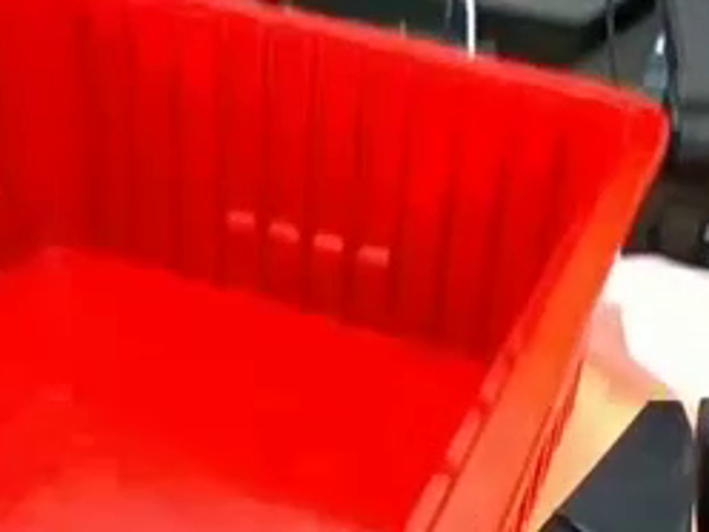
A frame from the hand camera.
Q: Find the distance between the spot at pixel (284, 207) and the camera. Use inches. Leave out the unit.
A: 25.6
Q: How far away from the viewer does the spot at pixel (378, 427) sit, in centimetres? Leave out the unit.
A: 57.3
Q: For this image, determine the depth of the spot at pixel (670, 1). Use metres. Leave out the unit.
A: 0.767
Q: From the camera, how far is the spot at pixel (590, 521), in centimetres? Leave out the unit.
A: 7.1
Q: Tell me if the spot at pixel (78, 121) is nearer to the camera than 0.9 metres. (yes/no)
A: Yes.
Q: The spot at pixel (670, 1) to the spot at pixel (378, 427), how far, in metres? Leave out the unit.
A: 0.458
